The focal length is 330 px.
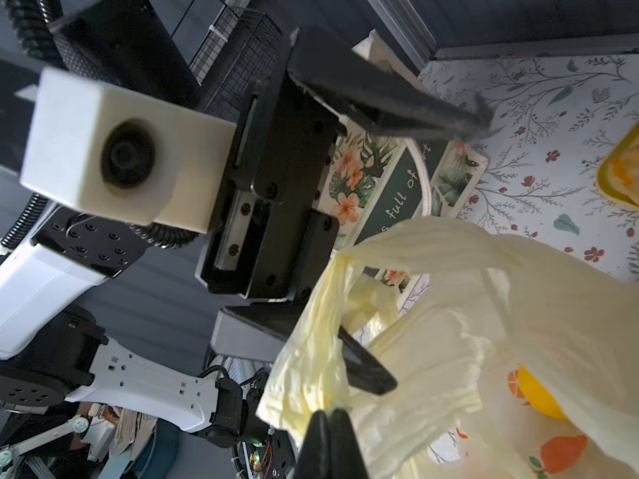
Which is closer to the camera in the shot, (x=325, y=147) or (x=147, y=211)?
(x=147, y=211)

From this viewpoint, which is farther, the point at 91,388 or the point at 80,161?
the point at 91,388

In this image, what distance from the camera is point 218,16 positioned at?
23.05 inches

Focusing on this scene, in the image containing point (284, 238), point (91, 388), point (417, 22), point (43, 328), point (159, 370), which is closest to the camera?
point (284, 238)

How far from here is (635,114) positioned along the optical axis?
36.1 centimetres

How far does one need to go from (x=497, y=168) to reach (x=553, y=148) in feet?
0.238

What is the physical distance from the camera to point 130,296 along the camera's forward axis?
2.435 feet

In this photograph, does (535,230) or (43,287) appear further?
(535,230)

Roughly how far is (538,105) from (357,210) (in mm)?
312

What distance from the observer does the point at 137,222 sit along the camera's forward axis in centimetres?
11.2

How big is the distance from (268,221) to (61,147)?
0.087 meters

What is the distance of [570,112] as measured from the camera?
421 mm

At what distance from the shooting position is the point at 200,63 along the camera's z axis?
60.5 cm

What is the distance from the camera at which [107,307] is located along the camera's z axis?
2.410ft

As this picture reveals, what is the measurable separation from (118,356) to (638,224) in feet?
1.974

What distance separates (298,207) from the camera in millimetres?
171

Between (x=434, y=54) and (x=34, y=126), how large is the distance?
833 mm

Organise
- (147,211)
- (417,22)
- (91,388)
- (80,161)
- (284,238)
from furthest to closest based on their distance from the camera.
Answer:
(417,22) > (91,388) > (284,238) > (147,211) > (80,161)

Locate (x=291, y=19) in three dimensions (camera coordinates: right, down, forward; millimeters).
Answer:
(-54, -406, 649)

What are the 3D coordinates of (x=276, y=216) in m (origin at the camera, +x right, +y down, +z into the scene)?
(-0.021, -0.011, 0.161)

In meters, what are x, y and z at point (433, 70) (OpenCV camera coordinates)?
(0.246, -0.339, 0.692)

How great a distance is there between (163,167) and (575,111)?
513mm

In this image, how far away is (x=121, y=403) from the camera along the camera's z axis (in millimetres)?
415
